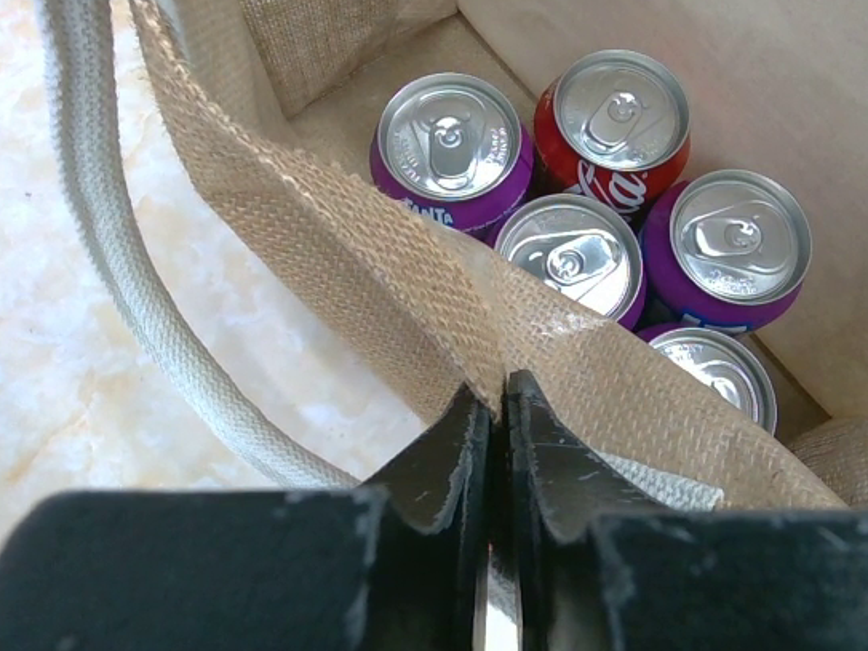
<question>After a 180-degree roll of the camera about its lens axis, is the beverage near 566,240 pictured to the right or left of the purple Fanta can near 723,237?</question>
<answer>Right</answer>
<question>If a divider is placed between the beverage near 566,240 and the purple Fanta can near 723,237, on which side of it in the image does the purple Fanta can near 723,237 end up, left or right?</question>
<answer>Right</answer>
<question>Suppose a haze effect is added that grows stronger toward the bottom of the picture; which of the purple Fanta can near 723,237 or the red Coca-Cola can near 613,117 looks hazier?</question>
<answer>The purple Fanta can</answer>
